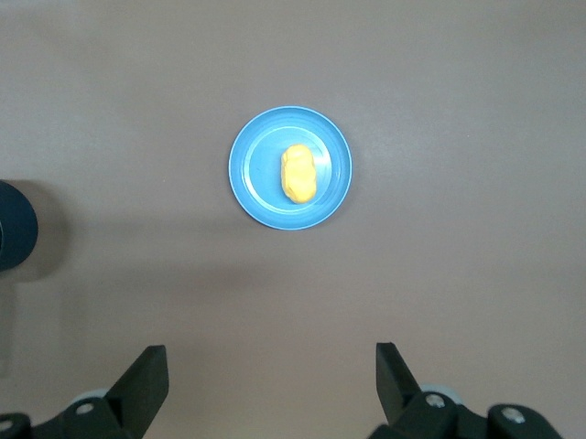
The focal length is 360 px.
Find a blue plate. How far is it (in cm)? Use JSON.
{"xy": [281, 127], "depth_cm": 57.3}
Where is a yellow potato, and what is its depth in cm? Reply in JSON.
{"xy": [298, 166], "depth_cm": 53.5}
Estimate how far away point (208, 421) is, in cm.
63.9
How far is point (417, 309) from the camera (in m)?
0.62
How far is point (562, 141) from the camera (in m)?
0.59
